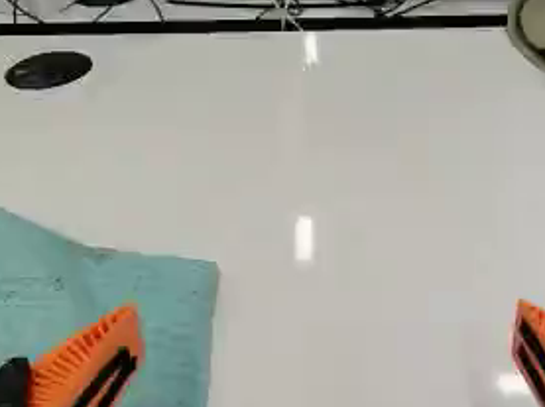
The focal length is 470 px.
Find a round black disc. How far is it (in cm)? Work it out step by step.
Position in the image: (48, 69)
Endpoints: (6, 77), (91, 63)
Apparent size = sqrt((91 - 6)^2 + (77 - 63)^2) = 86 px
Physical size ≈ 9.0 cm
Depth = focal length * physical size / apparent size = 470 * 9.0 / 86 = 49.2 cm
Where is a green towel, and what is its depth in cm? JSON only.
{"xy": [2, 290], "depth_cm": 24.6}
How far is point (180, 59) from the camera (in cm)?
54.2
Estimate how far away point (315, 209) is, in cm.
35.7
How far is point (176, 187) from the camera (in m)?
0.376
